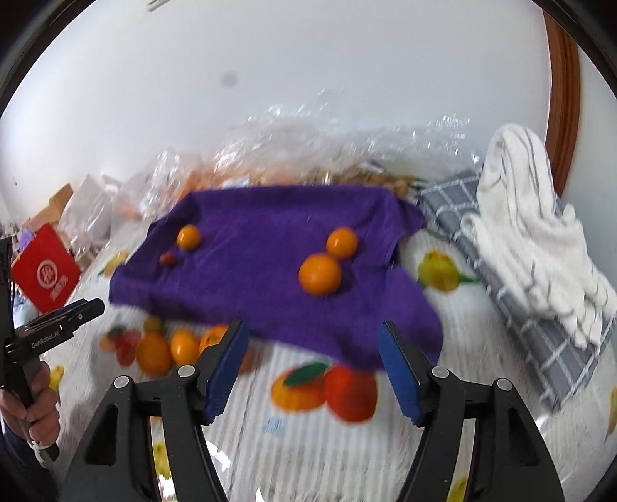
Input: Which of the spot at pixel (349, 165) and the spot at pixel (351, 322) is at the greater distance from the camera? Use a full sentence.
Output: Checking the spot at pixel (349, 165) against the spot at pixel (351, 322), the farther from the camera turns out to be the spot at pixel (349, 165).
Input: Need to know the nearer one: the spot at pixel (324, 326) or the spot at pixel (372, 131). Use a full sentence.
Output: Comparing the spot at pixel (324, 326) and the spot at pixel (372, 131), the smaller distance from the camera belongs to the spot at pixel (324, 326).
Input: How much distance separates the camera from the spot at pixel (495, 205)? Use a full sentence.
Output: The spot at pixel (495, 205) appears at a camera distance of 22.7 cm.
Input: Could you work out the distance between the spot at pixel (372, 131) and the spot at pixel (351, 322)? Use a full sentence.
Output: The spot at pixel (372, 131) and the spot at pixel (351, 322) are 25.6 cm apart.
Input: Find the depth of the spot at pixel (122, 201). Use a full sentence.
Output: The spot at pixel (122, 201) appears at a camera distance of 36.2 cm.
